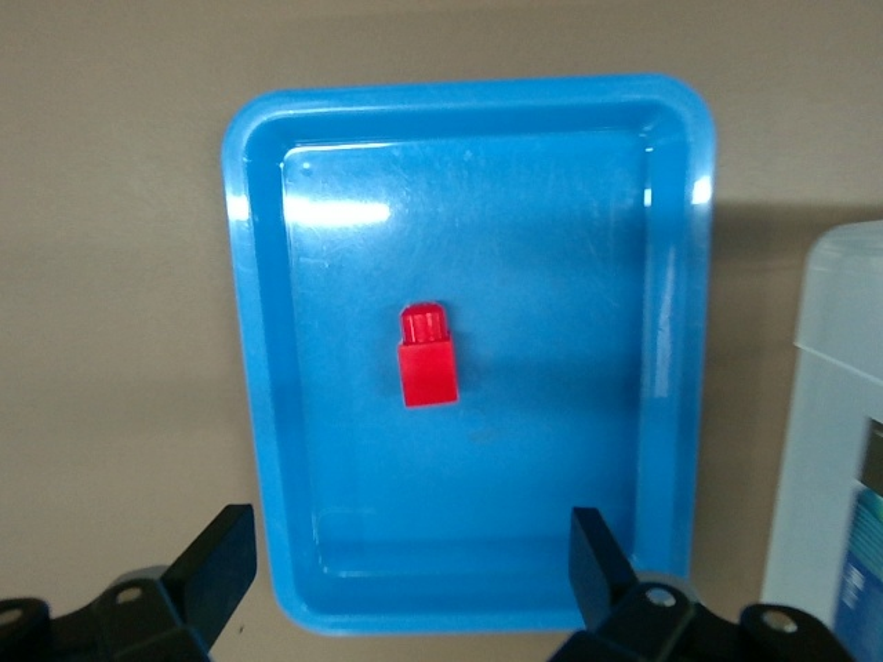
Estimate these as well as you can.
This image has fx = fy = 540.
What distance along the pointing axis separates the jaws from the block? 5.7 inches
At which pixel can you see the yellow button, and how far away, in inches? not in frame
